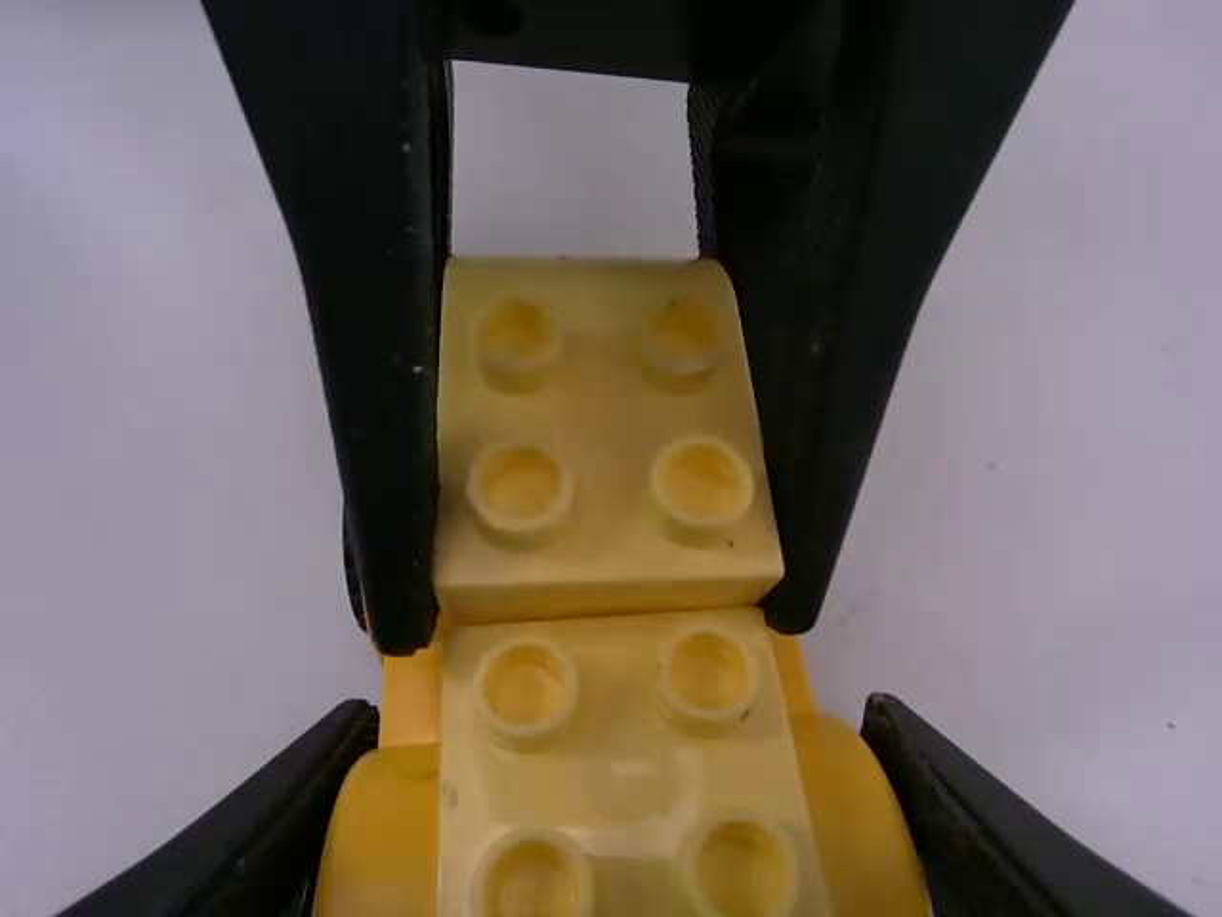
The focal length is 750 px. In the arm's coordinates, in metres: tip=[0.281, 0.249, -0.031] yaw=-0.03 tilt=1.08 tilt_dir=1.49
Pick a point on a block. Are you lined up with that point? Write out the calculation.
Block: at (600, 453)
Going straight down, the gripper lands at: (618, 741)
Error right in the image ≈ -0.004 m
Error up in the image ≈ 0.016 m
Image right, in the arm's axes = (cos(yaw), sin(yaw)) = (cos(-0.03), sin(-0.03)) = (1.000, -0.030)
Image up, in the arm's axes = (-sin(yaw), cos(yaw)) = (0.030, 1.000)
Move = error right · image right + error up · image up = -0.004 · (1.000, -0.030) + 0.016 · (0.030, 1.000) = (-0.004, 0.016) m
Goal = tip + move = (0.281, 0.249) + (-0.004, 0.016) = (0.277, 0.265) m
Length of the move = √((-0.004)² + 0.016²) = 0.016 m
Lined up (within 0.02 m)? 0.016 < 0.02, so yes
